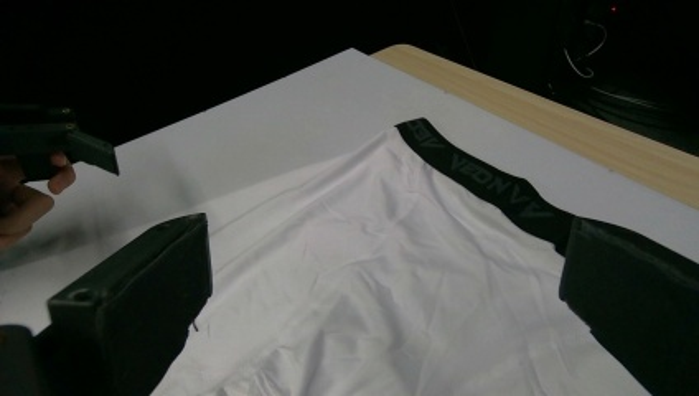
* **the point at (183, 225) distance from viewpoint:** 7.8 centimetres
* **the point at (559, 27) z-depth:** 123.8 centimetres
* **waistband in view:** yes
